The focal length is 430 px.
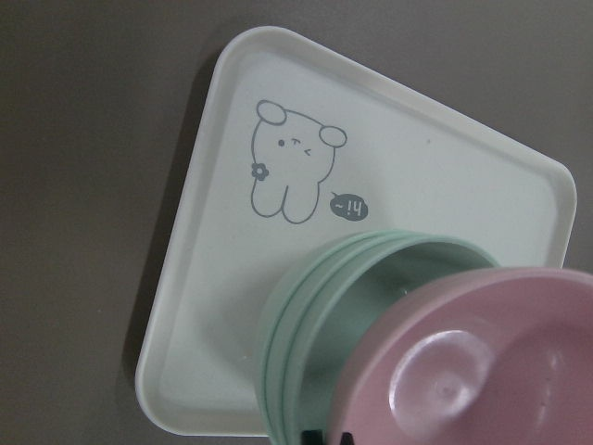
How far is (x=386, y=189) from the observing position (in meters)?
0.280

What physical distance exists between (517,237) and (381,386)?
0.660 feet

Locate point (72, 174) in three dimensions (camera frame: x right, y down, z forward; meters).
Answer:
(-0.105, -0.024, 0.202)

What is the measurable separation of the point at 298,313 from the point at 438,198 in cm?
16.5

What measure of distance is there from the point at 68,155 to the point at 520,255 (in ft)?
1.061

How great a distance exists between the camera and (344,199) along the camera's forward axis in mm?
266

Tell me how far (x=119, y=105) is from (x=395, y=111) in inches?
6.45

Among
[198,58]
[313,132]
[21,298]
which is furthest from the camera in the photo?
[313,132]

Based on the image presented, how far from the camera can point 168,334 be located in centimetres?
22.6

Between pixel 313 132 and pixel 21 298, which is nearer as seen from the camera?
pixel 21 298

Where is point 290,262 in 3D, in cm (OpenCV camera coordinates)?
(-0.4, 2.2, 25.5)

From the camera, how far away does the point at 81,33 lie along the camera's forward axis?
0.197 meters

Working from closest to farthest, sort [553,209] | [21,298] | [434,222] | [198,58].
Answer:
[21,298]
[198,58]
[434,222]
[553,209]

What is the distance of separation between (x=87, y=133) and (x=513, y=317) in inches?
8.59

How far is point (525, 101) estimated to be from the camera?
329 millimetres

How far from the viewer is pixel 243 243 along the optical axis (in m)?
0.241

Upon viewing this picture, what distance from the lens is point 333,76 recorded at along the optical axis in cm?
25.3

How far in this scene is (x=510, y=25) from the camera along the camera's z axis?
0.315m

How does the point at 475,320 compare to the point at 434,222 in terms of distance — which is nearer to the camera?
the point at 475,320

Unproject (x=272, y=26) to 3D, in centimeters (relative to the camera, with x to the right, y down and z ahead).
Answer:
(-1.3, -10.4, 22.6)

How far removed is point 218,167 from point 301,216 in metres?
0.057

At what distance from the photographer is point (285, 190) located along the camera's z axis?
249mm

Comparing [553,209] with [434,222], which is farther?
[553,209]
